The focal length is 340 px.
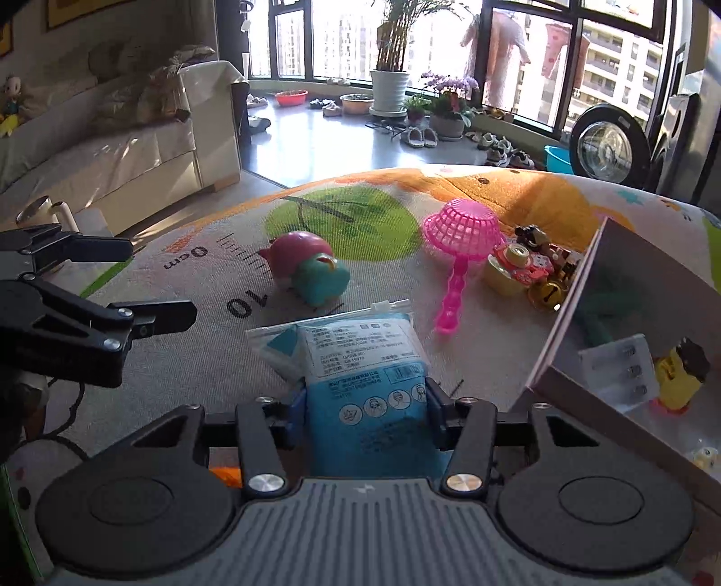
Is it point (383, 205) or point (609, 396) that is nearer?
point (609, 396)

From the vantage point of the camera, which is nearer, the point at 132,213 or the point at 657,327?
the point at 657,327

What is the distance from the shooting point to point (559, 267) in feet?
0.823

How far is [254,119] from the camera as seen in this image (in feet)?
6.831

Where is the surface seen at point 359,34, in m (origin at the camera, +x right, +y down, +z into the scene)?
(-0.078, -2.368, 2.217)

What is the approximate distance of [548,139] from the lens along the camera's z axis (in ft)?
5.961

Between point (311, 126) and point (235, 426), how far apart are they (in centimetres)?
255.0

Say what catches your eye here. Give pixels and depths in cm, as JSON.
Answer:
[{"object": "pig toy", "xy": [307, 266], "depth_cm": 22.5}, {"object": "mat", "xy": [189, 361], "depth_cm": 20.8}, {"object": "pack", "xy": [361, 361], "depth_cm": 12.3}]

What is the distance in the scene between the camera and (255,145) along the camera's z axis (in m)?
1.923

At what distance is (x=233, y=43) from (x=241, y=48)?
8.0cm

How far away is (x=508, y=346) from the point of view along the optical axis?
22.2 cm

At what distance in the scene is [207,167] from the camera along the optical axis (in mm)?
1291

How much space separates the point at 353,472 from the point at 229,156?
5.234ft

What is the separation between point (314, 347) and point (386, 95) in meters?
2.565

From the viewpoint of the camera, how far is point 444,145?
6.558 feet

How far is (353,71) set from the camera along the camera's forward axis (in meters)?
2.518

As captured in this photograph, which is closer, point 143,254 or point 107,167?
point 143,254

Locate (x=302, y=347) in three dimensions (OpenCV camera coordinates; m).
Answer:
(-0.026, 0.016, 0.130)
